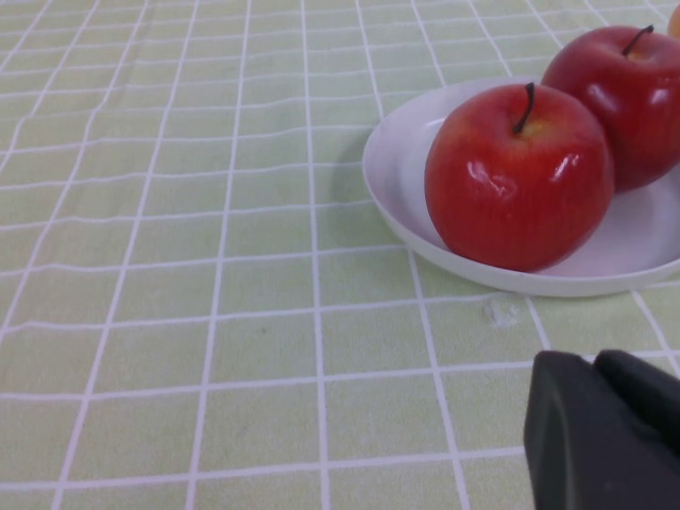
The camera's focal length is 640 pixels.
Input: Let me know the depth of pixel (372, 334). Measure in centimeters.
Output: roughly 28.7 cm
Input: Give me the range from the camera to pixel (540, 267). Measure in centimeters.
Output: roughly 28.6 cm
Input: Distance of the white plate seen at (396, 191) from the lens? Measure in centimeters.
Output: roughly 35.7 cm
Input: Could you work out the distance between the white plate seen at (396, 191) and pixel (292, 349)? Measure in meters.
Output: roughly 0.120 m
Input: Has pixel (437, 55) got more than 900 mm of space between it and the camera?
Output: nope
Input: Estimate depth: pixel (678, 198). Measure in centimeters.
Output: roughly 33.7 cm
